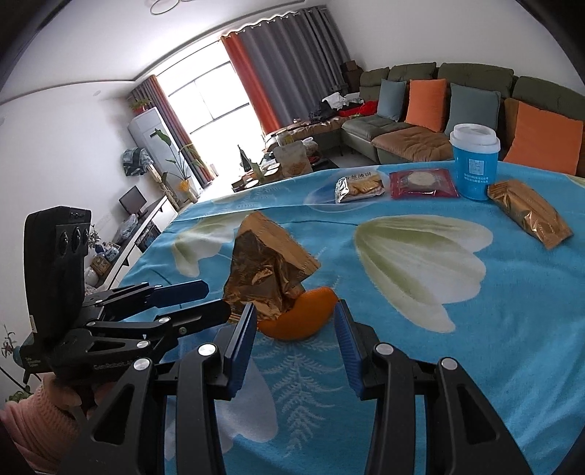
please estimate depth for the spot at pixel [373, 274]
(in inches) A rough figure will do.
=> approx. 7 inches
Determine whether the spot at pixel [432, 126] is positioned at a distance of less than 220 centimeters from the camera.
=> yes
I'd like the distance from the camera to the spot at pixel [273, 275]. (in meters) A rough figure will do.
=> approx. 0.14 meters
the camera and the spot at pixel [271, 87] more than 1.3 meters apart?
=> yes
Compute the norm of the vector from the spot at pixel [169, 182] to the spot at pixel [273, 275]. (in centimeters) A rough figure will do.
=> approx. 352 centimeters
